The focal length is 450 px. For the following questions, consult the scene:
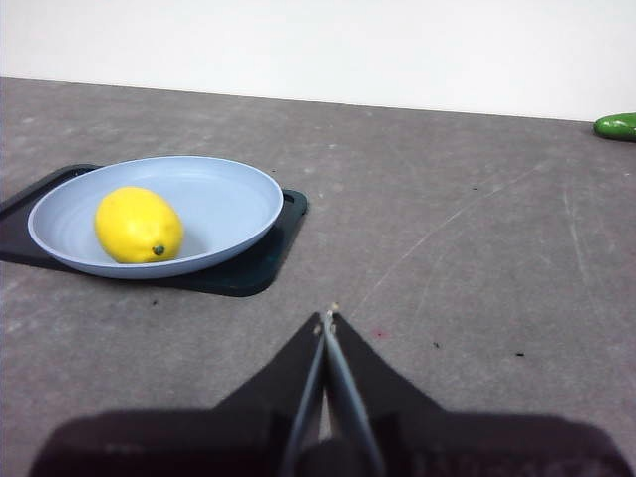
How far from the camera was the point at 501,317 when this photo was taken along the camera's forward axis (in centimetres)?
31.8

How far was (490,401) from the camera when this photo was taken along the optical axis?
0.850 feet

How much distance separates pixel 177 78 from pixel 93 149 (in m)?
0.28

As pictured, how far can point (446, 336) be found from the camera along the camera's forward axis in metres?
0.30

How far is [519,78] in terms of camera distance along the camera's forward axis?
697 millimetres

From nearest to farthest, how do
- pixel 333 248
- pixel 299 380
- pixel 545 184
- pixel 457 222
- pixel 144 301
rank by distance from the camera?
1. pixel 299 380
2. pixel 144 301
3. pixel 333 248
4. pixel 457 222
5. pixel 545 184

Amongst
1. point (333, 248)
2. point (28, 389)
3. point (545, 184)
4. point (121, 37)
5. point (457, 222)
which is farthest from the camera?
point (121, 37)

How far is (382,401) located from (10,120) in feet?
2.39

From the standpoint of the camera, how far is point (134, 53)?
0.76 meters

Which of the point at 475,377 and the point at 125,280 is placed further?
the point at 125,280

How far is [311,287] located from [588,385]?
0.624ft

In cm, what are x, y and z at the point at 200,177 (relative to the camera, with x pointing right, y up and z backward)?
(-11.9, 6.2, -45.9)

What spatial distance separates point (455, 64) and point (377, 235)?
1.409 ft

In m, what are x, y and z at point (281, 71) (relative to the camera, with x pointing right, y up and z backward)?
(-0.060, 0.276, -0.744)

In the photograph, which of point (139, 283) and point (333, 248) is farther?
point (333, 248)

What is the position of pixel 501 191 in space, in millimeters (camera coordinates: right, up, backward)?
(201, 52, -489)

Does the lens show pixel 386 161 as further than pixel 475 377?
Yes

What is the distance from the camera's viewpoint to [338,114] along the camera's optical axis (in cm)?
70.3

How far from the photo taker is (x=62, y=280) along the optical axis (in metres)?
0.34

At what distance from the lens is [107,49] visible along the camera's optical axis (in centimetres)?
76.6

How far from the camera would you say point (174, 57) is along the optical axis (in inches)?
29.83

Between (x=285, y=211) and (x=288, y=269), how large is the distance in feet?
0.29

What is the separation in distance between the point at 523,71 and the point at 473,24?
0.11 m
